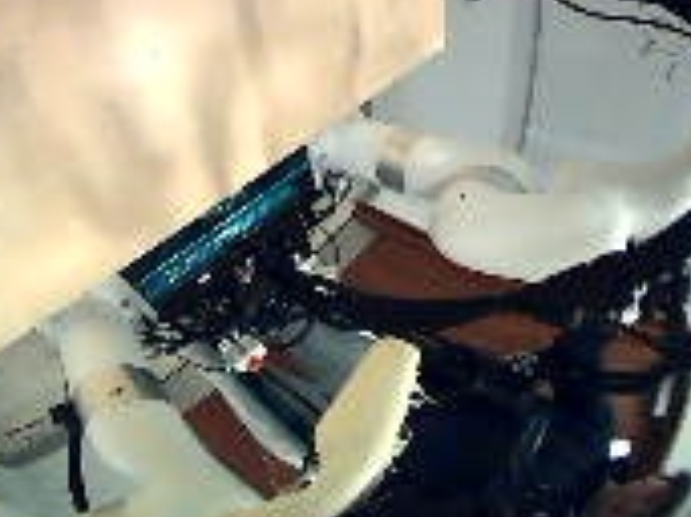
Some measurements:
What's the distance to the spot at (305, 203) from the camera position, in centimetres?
54 cm
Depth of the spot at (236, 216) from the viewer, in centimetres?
43 cm
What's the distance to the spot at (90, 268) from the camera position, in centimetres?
27 cm
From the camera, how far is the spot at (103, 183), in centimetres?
23 cm
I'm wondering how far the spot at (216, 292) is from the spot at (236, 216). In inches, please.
6 in
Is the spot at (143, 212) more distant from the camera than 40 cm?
no
